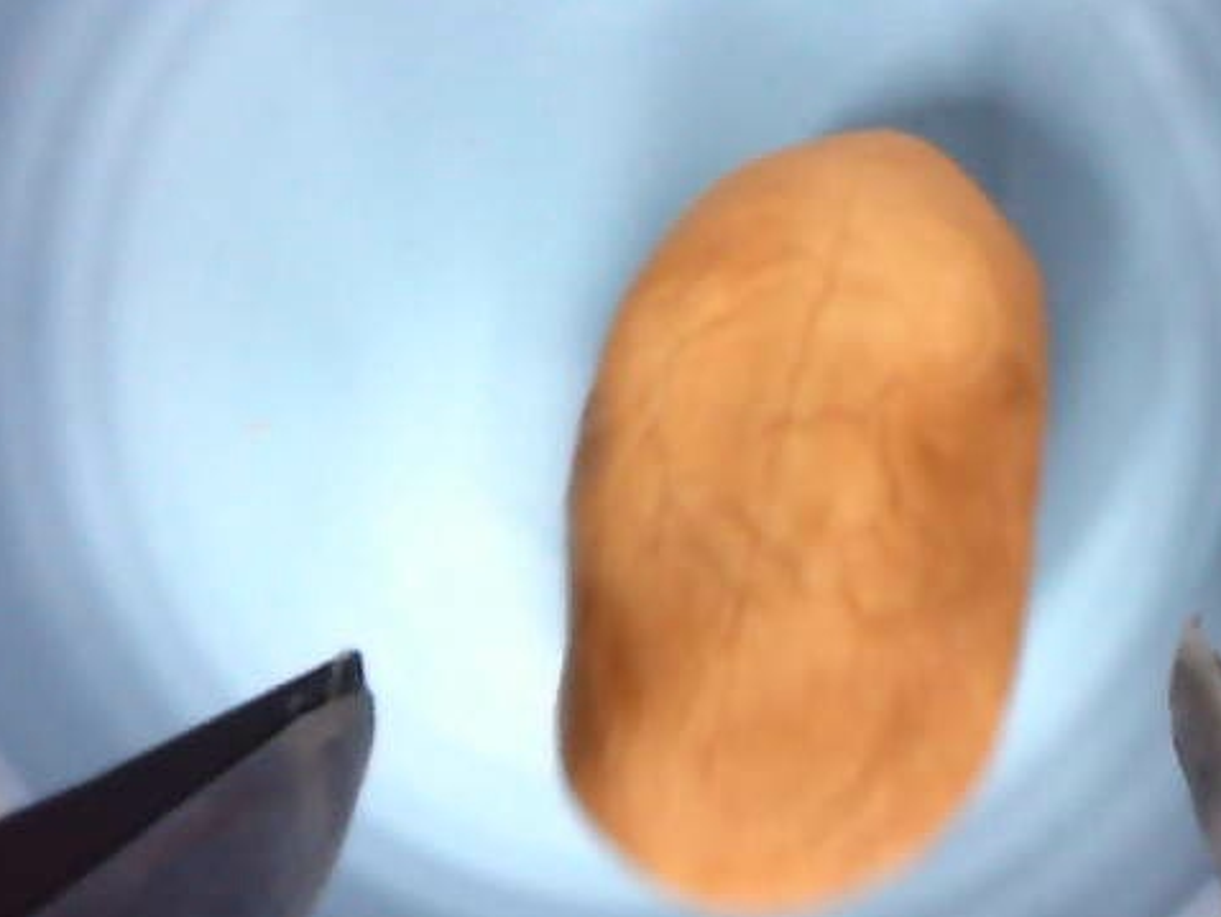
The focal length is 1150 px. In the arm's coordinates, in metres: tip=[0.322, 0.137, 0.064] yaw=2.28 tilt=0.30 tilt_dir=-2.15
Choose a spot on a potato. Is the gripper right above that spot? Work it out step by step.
Potato: pixel (813, 517)
Spot straight below the gripper: (790, 737)
Error right in the image ≈ 0.002 m
Error up in the image ≈ 0.026 m
Image right, in the arm's axes = (cos(yaw), sin(yaw)) = (cos(2.28), sin(2.28)) = (-0.651, 0.759)
Image up, in the arm's axes = (-sin(yaw), cos(yaw)) = (-0.759, -0.651)
Move = error right * image right + error up * image up = 0.002 * (-0.651, 0.759) + 0.026 * (-0.759, -0.651) = (-0.021, -0.015) m
New position = tip + move = (0.322, 0.137) + (-0.021, -0.015) = (0.301, 0.122) m
Length of the move = sqrt((-0.021)^2 + (-0.015)^2) = 0.026 m
Lined up (within 0.02 m)? 0.026 >= 0.02, so no
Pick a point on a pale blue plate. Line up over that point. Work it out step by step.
Pale blue plate: pixel (251, 236)
Spot straight below the gripper: (790, 737)
Error right in the image ≈ -0.080 m
Error up in the image ≈ 0.057 m
Image right, in the arm's axes = (cos(yaw), sin(yaw)) = (cos(2.28), sin(2.28)) = (-0.651, 0.759)
Image up, in the arm's axes = (-sin(yaw), cos(yaw)) = (-0.759, -0.651)
Move = error right * image right + error up * image up = -0.080 * (-0.651, 0.759) + 0.057 * (-0.759, -0.651) = (0.009, -0.098) m
New position = tip + move = (0.322, 0.137) + (0.009, -0.098) = (0.331, 0.039) m
Length of the move = sqrt(0.009^2 + (-0.098)^2) = 0.098 m
Lined up already (within 0.02 m)? 0.098 >= 0.02, so no
